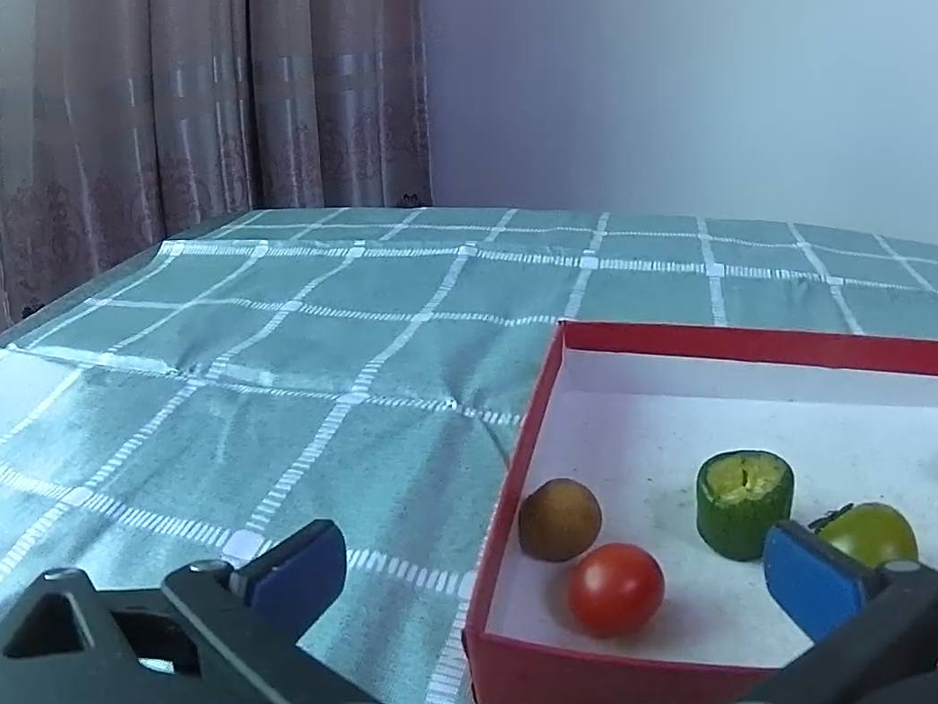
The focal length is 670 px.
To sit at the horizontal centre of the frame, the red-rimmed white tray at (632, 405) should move left.
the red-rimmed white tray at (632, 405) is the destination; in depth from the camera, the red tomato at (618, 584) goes farther
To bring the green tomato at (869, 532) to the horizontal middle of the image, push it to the left.
